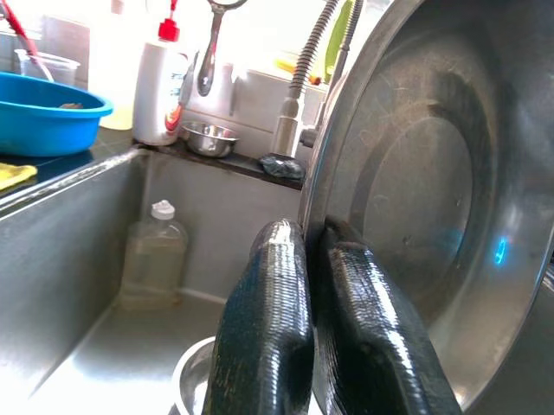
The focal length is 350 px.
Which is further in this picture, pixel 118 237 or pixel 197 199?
pixel 197 199

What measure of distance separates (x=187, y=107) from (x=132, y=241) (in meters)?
0.213

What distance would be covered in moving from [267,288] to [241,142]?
497 mm

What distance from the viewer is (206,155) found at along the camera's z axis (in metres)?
0.496

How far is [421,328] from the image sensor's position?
61 mm

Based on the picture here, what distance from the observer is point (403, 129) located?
0.454ft

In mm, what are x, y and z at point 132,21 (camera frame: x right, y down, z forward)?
(-199, -250, 462)

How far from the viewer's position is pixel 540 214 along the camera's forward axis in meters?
0.183

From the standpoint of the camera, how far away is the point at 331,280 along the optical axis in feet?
0.233

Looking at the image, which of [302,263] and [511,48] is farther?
[511,48]

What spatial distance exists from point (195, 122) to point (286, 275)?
498mm

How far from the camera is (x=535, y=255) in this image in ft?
0.602

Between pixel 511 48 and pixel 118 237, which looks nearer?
pixel 511 48

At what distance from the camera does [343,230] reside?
0.273 ft

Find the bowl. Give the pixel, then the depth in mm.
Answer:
[434,198], 164 mm

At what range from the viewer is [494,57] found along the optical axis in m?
0.150

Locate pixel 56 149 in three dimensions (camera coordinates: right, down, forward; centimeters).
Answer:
(-22.7, -5.8, 34.8)

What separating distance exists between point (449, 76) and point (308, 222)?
0.349ft
